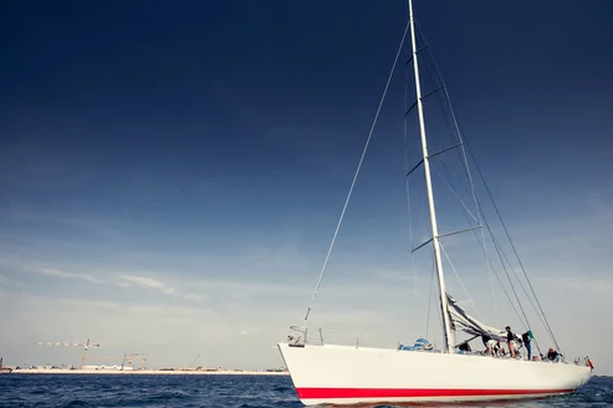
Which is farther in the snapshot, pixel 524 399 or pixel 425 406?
pixel 524 399

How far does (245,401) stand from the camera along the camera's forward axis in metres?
19.9

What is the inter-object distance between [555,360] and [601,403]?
300 centimetres

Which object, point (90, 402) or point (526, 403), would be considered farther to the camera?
point (90, 402)

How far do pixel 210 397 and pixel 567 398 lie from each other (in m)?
22.0

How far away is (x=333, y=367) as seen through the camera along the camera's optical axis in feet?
40.2

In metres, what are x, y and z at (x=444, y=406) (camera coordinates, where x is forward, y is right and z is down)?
(13.12, 5.63, 8.35)

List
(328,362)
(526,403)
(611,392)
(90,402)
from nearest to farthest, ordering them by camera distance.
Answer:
(328,362)
(526,403)
(90,402)
(611,392)

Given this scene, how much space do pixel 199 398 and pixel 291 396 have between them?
20.0 feet

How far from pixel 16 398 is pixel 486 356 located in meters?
26.4

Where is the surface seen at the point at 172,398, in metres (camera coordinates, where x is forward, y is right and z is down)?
(21.38, -8.33, 12.49)

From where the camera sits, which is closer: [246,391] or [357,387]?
[357,387]

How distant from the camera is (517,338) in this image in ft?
53.8

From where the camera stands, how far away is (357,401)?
1245 cm

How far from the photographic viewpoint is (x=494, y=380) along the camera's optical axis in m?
13.9

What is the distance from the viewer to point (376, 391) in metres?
12.4

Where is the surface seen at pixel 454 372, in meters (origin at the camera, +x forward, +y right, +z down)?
(13.05, 5.98, 6.92)

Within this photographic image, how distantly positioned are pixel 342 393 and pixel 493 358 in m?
6.77

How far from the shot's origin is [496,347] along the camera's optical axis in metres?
15.9

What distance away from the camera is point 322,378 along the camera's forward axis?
12.3 metres

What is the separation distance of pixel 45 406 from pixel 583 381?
3012 cm

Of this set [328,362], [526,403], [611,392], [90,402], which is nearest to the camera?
[328,362]

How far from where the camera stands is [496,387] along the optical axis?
1408 centimetres
